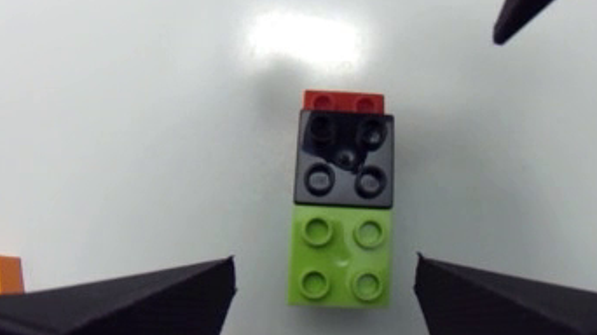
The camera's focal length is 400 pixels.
Work out how far the black brick near (341,157) is from the camera's viewpoint. (Unit: millimetres) A rough figure will do. Reply in plain English.
Depth: 125 millimetres.

From where this photo was taken, how far away is the spot at pixel (304,253) (millimetres)? A rough figure will do. Reply in plain English.
Around 119 millimetres.

Which object, the green brick near (341,257) or the spot at pixel (229,135), has more distance to the camera? Reply in plain English.
The spot at pixel (229,135), by depth.

distance camera the spot at pixel (11,32)
(Unit: millimetres) A rough figure will do. Reply in plain English.
The camera is 190 millimetres from the spot at pixel (11,32).

Okay, the spot at pixel (81,41) versus the spot at pixel (353,124): which one's closer to the camera? Reply in plain English.
It's the spot at pixel (353,124).

Estimate the distance that separates the green brick near (341,257) and the black brick near (341,157). (Unit: millimetres) A rough figure will do. Reply in plain English.
That's roughly 31 millimetres.

